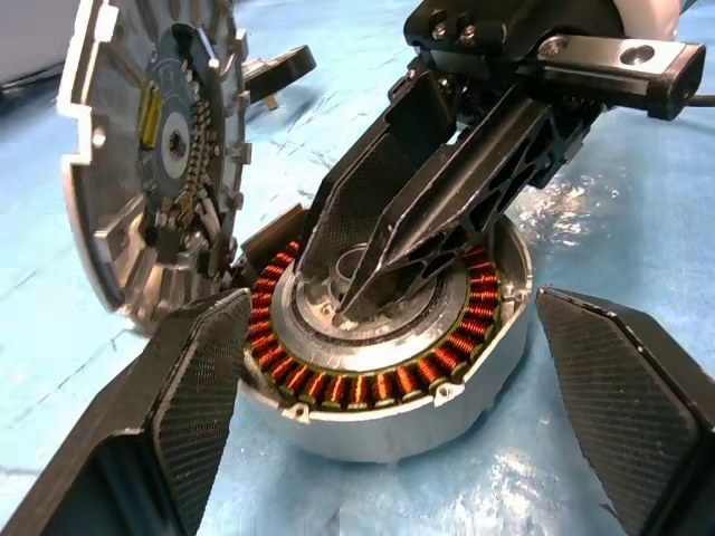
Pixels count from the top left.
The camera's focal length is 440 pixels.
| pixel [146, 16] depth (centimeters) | 7.7 |
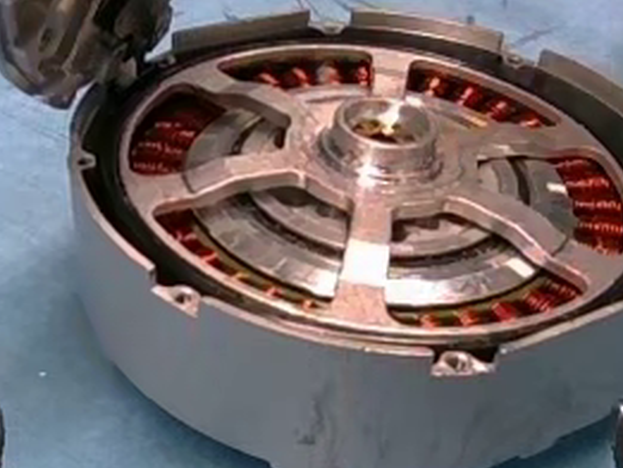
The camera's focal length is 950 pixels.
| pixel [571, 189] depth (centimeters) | 15.2 |
